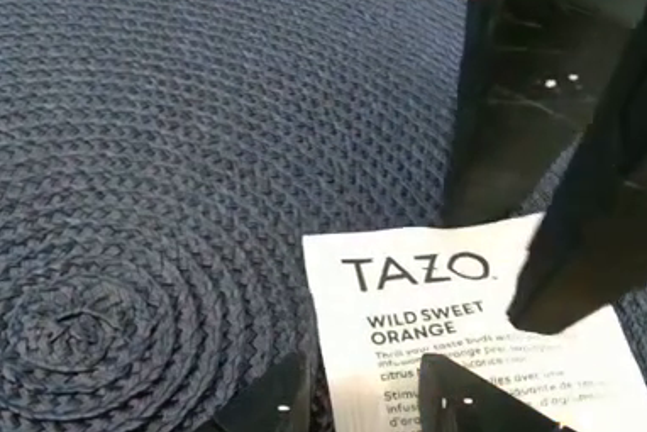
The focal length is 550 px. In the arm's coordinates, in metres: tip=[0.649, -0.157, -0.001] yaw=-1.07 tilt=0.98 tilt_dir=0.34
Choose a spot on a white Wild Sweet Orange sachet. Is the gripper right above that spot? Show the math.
White Wild Sweet Orange sachet: at (431, 314)
Spot straight below the gripper: (349, 382)
Offset right in the picture ≈ 0.019 m
Offset up in the picture ≈ 0.017 m
Picture right, in the arm's axes = (cos(yaw), sin(yaw)) = (cos(-1.07), sin(-1.07)) = (0.480, -0.877)
Picture up, in the arm's axes = (-sin(yaw), cos(yaw)) = (0.877, 0.480)
Move = offset right × picture right + offset up × picture up = 0.019 × (0.480, -0.877) + 0.017 × (0.877, 0.480) = (0.024, -0.009) m
New position = tip + move = (0.649, -0.157) + (0.024, -0.009) = (0.673, -0.166) m
Distance to move = √(0.024² + (-0.009)²) = 0.026 m
Lined up (within 0.02 m)? 0.026 ≥ 0.02, so no
